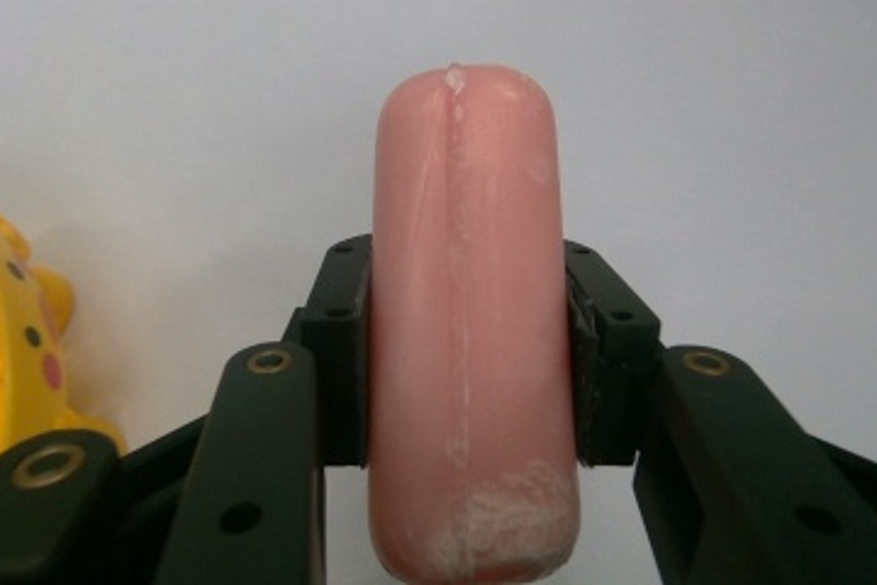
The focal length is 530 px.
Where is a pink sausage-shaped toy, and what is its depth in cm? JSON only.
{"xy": [471, 427], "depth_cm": 7.5}
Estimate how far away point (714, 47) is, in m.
0.228
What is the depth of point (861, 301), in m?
0.188
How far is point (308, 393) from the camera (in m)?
0.070
